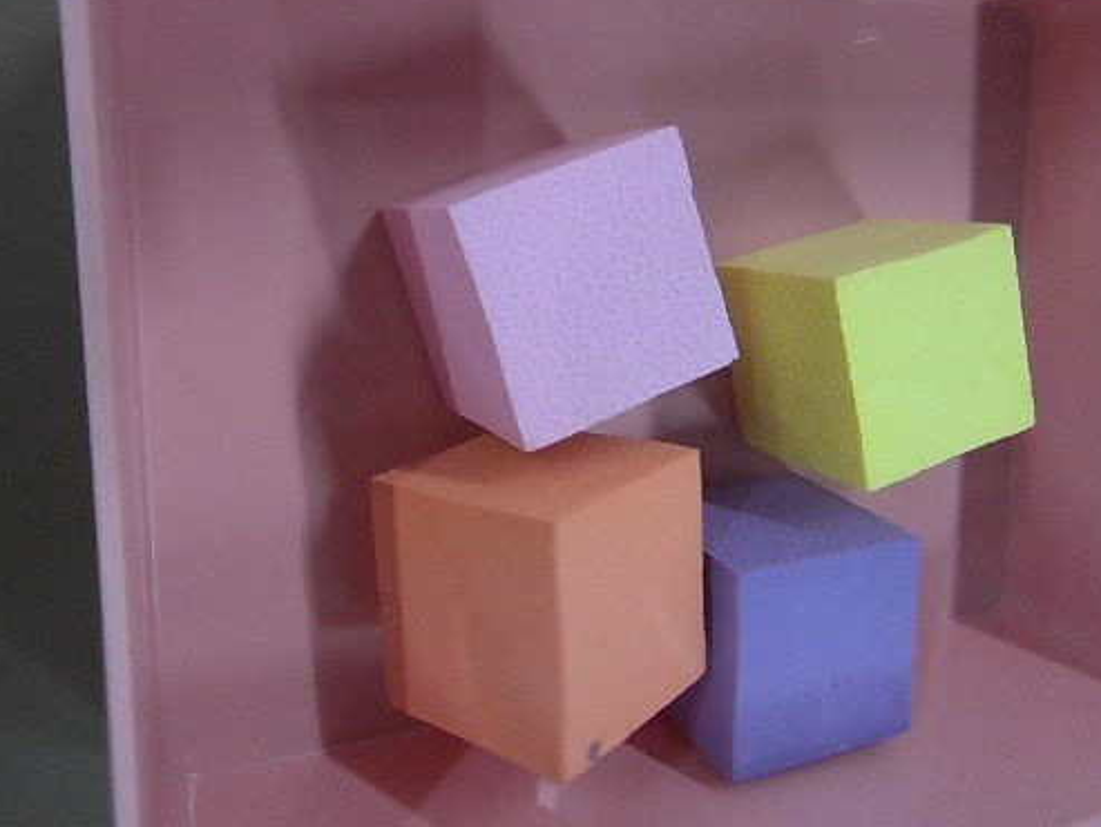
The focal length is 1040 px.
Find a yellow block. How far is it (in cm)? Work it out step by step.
Location: (883, 363)
Opposite edges: (735, 374), (1020, 332)
Apparent size = √((1020 − 735)² + (374 − 332)²) = 288 px
Physical size ≈ 8.3 cm
Distance from the camera = focal length × physical size / apparent size = 1040 × 8.3 / 288 = 30.0 cm
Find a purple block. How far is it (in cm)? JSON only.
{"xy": [814, 580], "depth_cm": 28.3}
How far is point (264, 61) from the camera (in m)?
0.274
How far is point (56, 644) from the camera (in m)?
0.271
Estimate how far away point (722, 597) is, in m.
0.282
